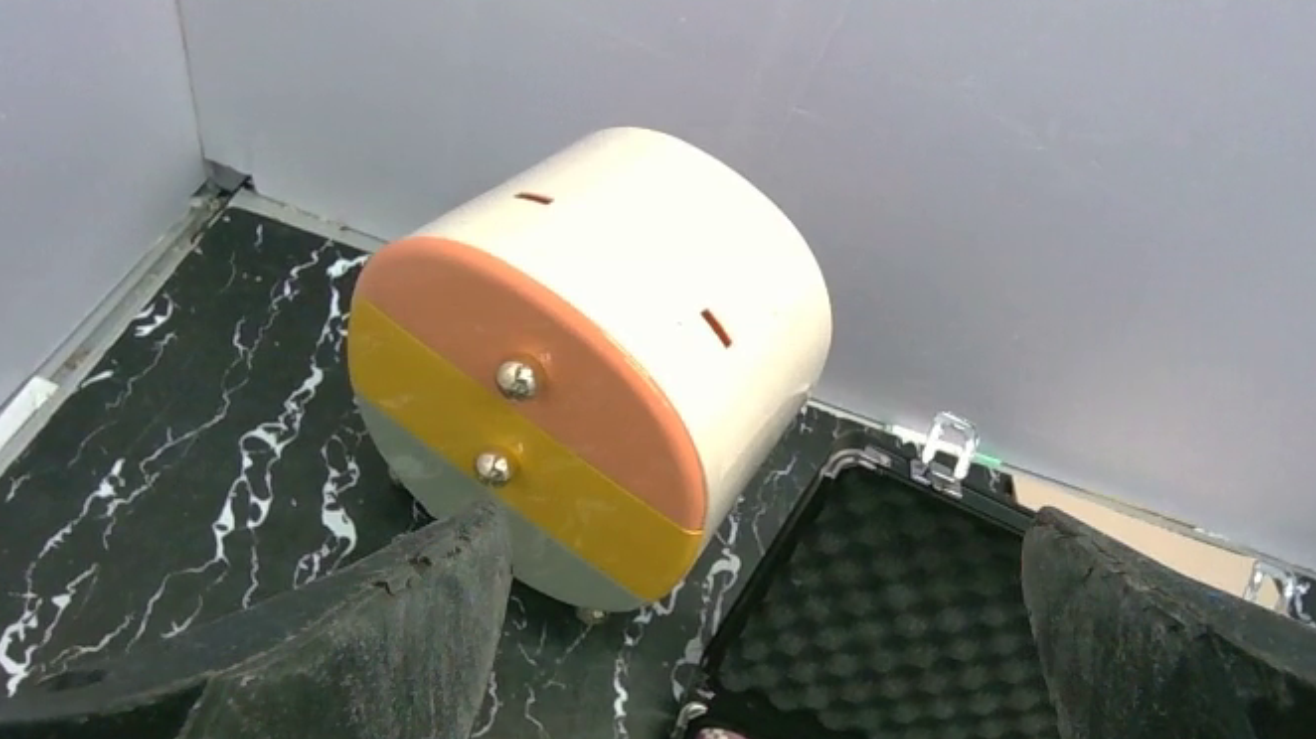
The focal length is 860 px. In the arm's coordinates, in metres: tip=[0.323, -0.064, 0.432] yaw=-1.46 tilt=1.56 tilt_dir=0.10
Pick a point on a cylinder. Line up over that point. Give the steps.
Cylinder: pixel (591, 324)
Where the gripper would land: below the image
Gap right in the image ≈ -0.019 m
Gap up in the image ≈ 0.198 m
Image right, in the arm's axes = (cos(yaw), sin(yaw)) = (cos(-1.46), sin(-1.46)) = (0.111, -0.994)
Image up, in the arm's axes = (-sin(yaw), cos(yaw)) = (0.994, 0.111)
Move = gap right * image right + gap up * image up = -0.019 * (0.111, -0.994) + 0.198 * (0.994, 0.111) = (0.195, 0.041) m
New position = tip + move = (0.323, -0.064) + (0.195, 0.041) = (0.518, -0.023) m
Distance to move = sqrt(0.195^2 + 0.041^2) = 0.199 m
Already lined up (within 0.02 m)? 0.199 >= 0.02, so no
